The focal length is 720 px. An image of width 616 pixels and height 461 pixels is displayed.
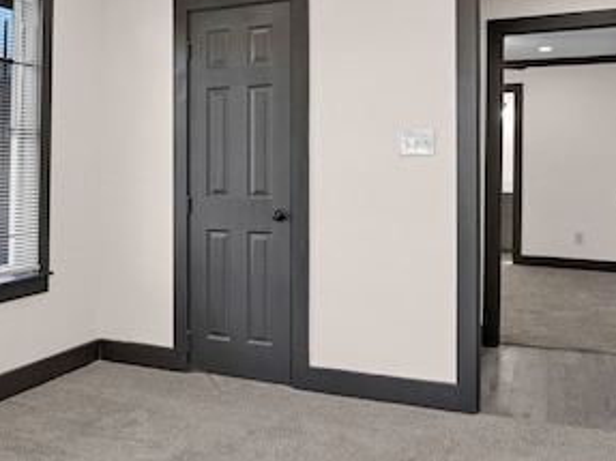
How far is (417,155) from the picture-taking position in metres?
3.67

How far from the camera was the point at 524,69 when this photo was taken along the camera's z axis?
8.75 metres

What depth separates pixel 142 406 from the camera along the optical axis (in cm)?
362

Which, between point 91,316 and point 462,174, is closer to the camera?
point 462,174

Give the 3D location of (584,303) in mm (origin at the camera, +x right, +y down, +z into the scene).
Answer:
(2421, 625, 6645)

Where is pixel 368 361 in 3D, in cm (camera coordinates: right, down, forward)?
(30, 67, 384)

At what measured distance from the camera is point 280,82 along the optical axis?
3.93 metres

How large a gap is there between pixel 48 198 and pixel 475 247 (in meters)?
2.28

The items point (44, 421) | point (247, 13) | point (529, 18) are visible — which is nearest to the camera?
point (44, 421)

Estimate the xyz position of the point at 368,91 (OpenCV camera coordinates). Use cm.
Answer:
(30, -73, 374)

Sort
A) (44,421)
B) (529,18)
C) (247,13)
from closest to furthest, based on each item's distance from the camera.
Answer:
(44,421)
(247,13)
(529,18)

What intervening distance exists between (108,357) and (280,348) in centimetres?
114

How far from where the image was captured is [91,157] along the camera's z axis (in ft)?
14.1

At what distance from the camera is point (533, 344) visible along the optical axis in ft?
17.3

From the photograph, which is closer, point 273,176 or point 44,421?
point 44,421

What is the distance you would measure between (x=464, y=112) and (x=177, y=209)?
67.8 inches

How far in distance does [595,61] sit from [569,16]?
376 centimetres

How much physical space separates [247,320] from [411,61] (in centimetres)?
168

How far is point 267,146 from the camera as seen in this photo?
13.2ft

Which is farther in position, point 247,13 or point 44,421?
point 247,13

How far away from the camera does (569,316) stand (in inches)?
242

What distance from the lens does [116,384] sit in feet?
13.0

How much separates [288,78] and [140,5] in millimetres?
1089
